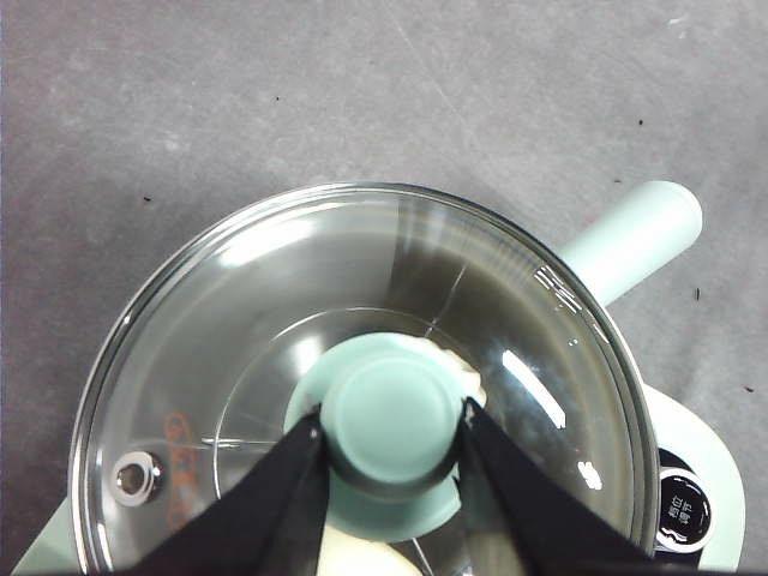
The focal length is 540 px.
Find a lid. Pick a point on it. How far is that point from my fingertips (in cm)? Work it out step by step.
Where the fingertips would meet: at (397, 419), depth: about 12.3 cm
Lid: at (244, 335), depth: about 16.3 cm
Forward = object depth - fingertip depth = 16.3 - 12.3 = 4.0 cm
Right of the fingertips: about -4.5 cm
Down from the fingertips: about -1.6 cm
Distance = sqrt(forward^2 + right^2 + down^2) = sqrt(4.0^2 + (-4.5)^2 + (-1.6)^2) = 6.2 cm
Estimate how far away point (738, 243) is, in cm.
35.6
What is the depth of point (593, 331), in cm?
16.5
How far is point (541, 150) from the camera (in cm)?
36.4
